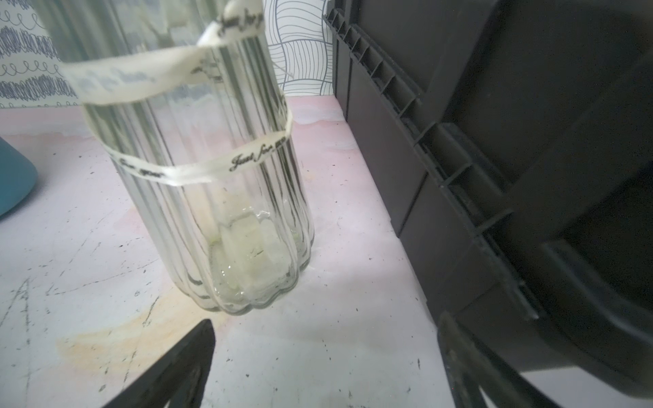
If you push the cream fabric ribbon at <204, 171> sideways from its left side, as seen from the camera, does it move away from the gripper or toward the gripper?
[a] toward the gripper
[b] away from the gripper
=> [a] toward the gripper
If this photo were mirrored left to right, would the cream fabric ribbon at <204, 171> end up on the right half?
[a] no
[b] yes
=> [b] yes
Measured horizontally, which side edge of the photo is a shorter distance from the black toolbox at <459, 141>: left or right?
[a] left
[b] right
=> [b] right
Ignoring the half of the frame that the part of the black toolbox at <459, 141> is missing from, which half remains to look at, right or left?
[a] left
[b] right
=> [b] right
